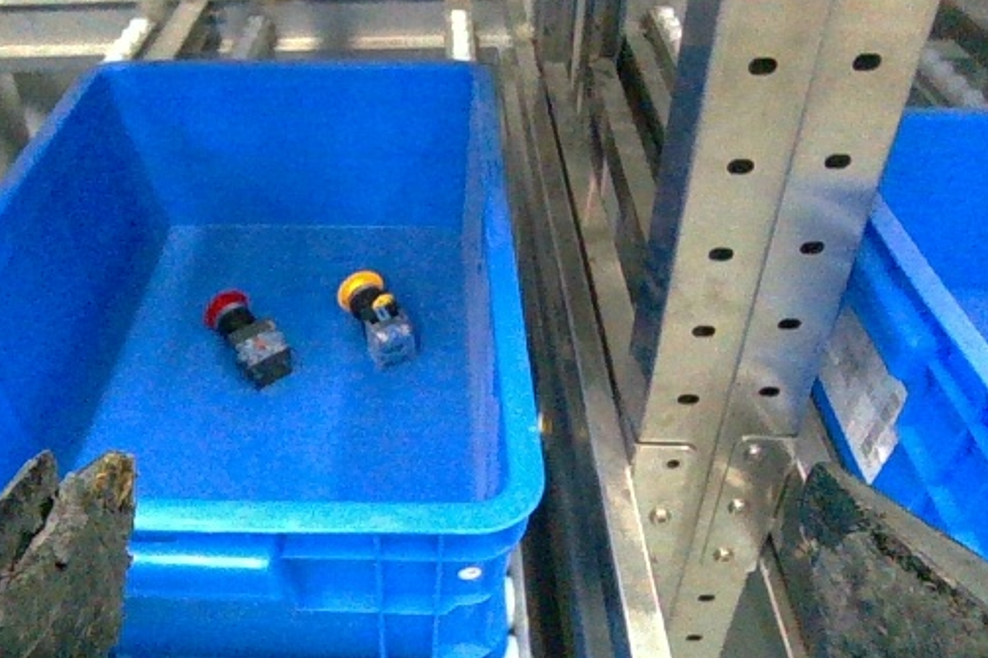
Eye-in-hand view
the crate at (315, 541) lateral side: left
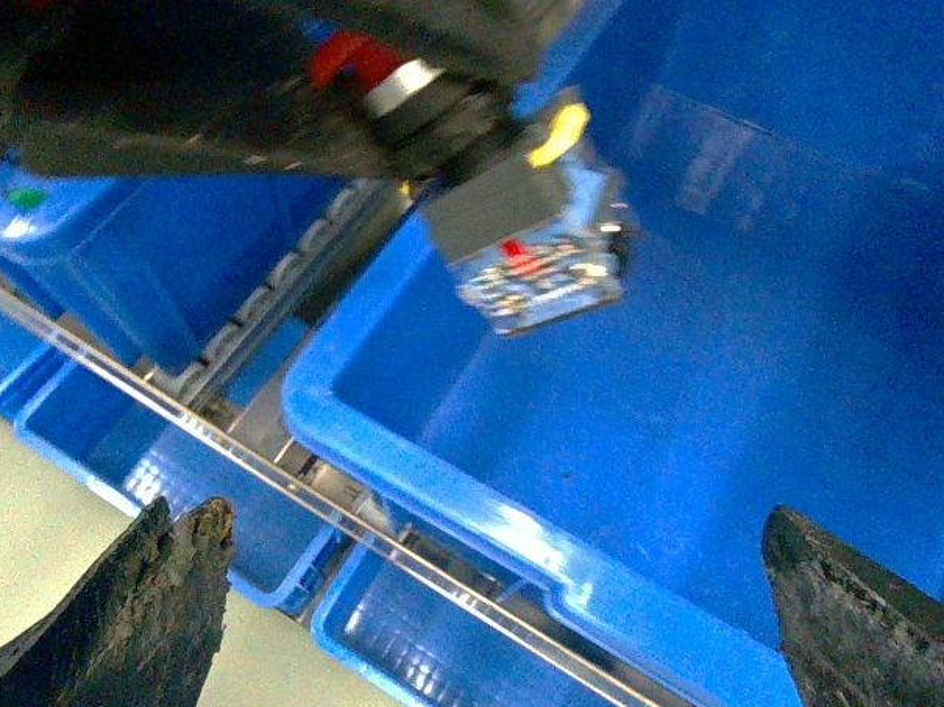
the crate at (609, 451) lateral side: right
